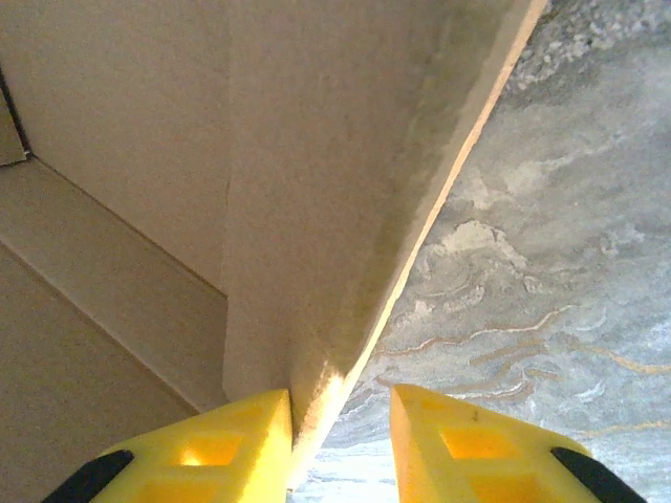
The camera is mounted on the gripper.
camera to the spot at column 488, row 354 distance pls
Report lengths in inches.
roughly 4.3 inches
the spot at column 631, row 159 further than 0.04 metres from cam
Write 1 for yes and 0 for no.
1
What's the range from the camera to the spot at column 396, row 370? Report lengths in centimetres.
roughly 13.5 centimetres
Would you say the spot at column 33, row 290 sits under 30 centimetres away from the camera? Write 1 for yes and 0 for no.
1
